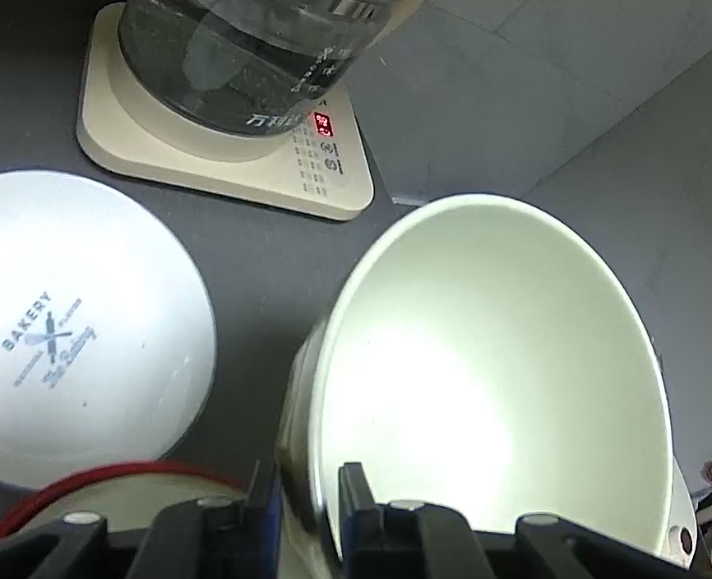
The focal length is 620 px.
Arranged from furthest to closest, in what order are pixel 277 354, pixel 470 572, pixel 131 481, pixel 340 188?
1. pixel 340 188
2. pixel 277 354
3. pixel 131 481
4. pixel 470 572

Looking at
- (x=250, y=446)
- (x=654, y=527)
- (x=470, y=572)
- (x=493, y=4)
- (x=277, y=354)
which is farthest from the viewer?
(x=493, y=4)

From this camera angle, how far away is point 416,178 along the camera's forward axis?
89.7 cm

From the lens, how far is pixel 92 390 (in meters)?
0.292

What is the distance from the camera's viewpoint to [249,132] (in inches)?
14.78

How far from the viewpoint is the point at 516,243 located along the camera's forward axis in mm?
203

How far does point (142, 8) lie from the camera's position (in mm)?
326

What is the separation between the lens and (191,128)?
0.364 m

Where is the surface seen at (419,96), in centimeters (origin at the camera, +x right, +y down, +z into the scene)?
(7.9, -23.5, 71.9)

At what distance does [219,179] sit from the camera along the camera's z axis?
38.9cm

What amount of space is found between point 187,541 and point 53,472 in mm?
209

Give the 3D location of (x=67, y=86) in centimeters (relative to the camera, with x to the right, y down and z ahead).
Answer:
(-20.0, -14.7, 38.4)

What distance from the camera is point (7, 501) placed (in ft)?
0.799

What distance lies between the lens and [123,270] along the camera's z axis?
327 millimetres

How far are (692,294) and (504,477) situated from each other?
30.14 inches

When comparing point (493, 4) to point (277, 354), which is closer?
point (277, 354)

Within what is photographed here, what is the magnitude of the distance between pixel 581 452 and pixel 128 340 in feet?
0.770

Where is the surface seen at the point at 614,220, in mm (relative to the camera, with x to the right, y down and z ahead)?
(424, -117, 941)

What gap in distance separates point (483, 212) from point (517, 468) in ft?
0.346

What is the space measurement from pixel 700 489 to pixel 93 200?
91.7 centimetres

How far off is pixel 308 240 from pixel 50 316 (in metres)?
0.203

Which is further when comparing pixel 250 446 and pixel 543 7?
pixel 543 7
